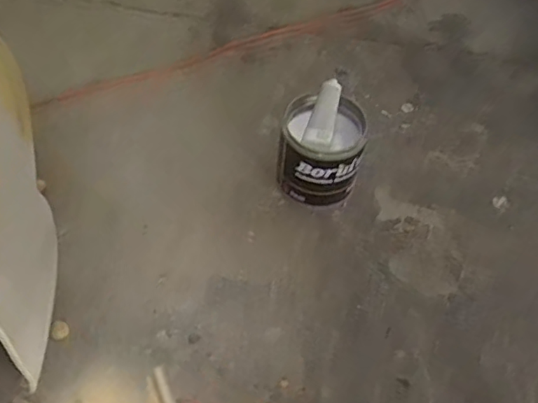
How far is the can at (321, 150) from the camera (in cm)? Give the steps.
Endpoints: (328, 79), (328, 206)
Actual span ≈ 23.2 cm
Span in pixels = 206 - 79 = 127 px
Focal length ≈ 560 px
Distance from the camera = focal length × actual span / span in pixels = 560 × 23.2 / 127 = 102.3 cm
